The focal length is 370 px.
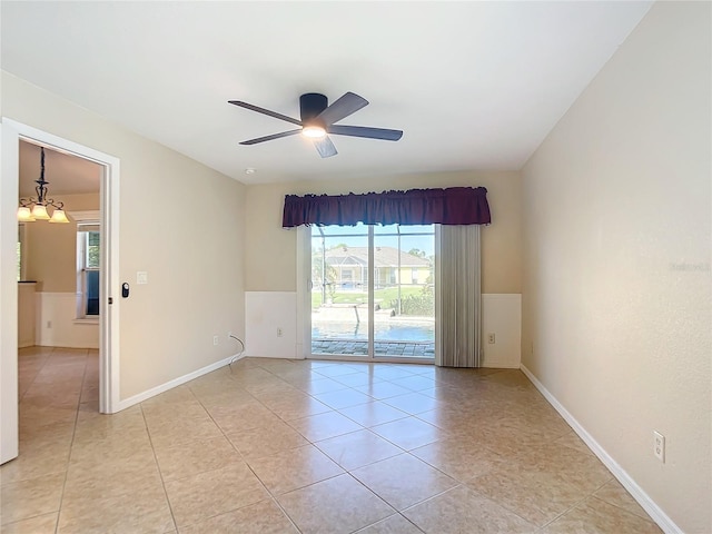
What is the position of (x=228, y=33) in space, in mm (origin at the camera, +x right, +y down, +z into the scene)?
(-663, -1212, 1920)

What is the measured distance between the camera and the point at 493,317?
4496 millimetres

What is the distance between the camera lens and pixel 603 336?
7.32 ft

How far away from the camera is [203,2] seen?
1.70 m

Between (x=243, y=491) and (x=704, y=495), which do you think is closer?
(x=704, y=495)

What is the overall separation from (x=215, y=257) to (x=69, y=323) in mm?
3088

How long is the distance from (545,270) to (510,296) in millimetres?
1092

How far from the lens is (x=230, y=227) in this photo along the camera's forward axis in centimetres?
476

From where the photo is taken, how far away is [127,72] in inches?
89.7

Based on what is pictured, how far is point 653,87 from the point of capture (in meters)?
1.72

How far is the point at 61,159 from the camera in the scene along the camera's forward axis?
410 centimetres

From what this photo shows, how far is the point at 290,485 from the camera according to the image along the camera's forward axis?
2.04m

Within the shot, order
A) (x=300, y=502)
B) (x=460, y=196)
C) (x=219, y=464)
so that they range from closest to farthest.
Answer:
(x=300, y=502) → (x=219, y=464) → (x=460, y=196)

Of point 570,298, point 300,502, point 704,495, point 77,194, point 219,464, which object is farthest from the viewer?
point 77,194

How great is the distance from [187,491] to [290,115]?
2.60m

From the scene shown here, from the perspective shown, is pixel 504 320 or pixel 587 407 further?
pixel 504 320

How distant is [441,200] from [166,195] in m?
3.01

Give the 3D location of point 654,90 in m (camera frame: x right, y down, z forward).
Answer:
(1.38, -0.82, 1.71)

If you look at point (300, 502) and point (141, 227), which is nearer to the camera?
point (300, 502)

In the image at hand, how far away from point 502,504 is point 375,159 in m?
3.26

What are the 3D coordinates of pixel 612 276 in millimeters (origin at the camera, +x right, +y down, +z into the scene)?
(1472, 54, 2119)

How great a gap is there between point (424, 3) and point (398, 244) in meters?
3.22

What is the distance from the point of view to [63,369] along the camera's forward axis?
4.38m
